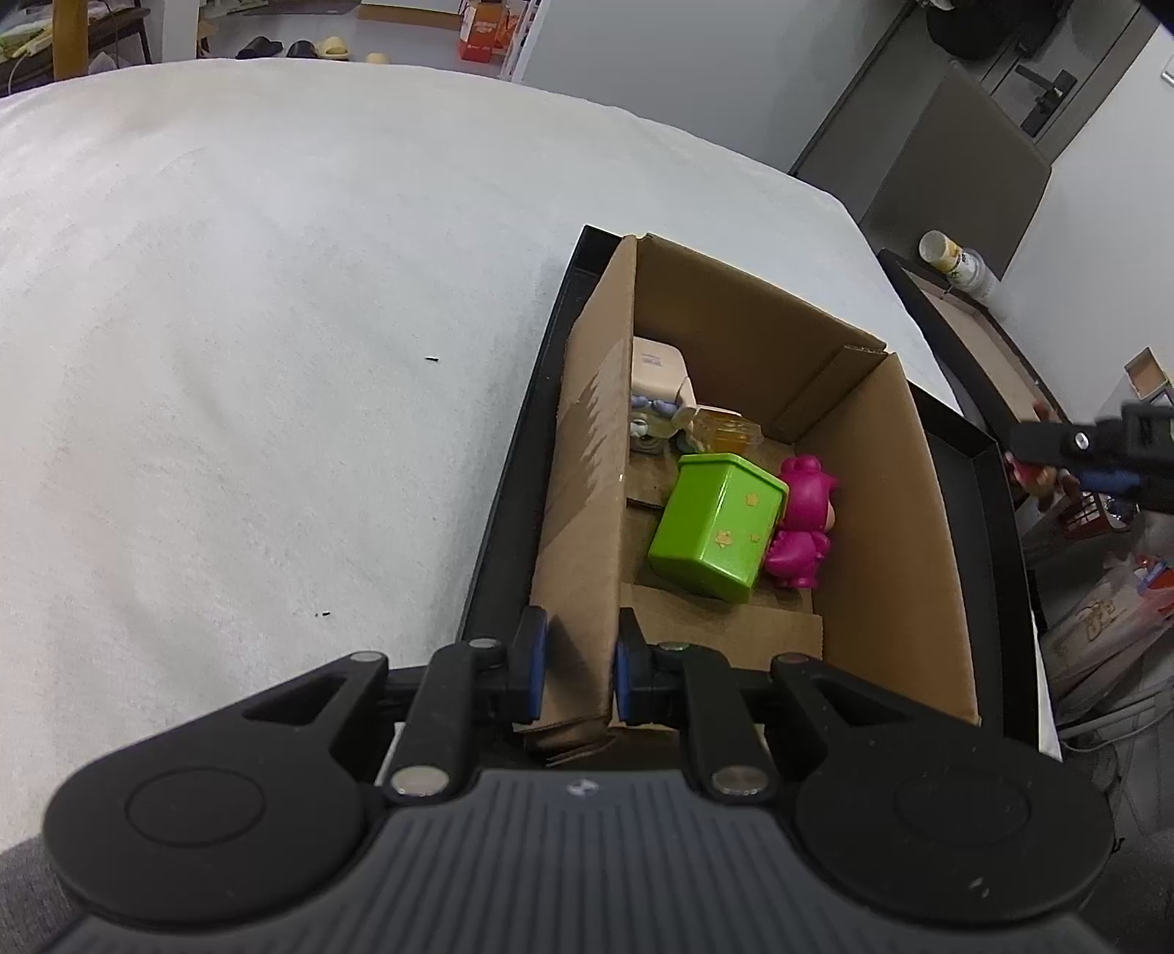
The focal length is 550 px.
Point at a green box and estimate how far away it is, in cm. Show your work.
Pixel: (716, 525)
Opposite edges: (694, 593), (741, 457)
Span in the image = sqrt((741 - 694)^2 + (593 - 457)^2) = 144 px
Real span: about 5.9 cm
Depth = focal length * real span / span in the image = 550 * 5.9 / 144 = 22.5 cm
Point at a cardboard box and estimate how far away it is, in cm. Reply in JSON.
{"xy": [888, 506], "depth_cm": 21.7}
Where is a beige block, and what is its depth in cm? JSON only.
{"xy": [657, 374], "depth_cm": 23.2}
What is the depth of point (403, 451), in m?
0.230
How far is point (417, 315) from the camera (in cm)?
27.2
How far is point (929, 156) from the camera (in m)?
0.611
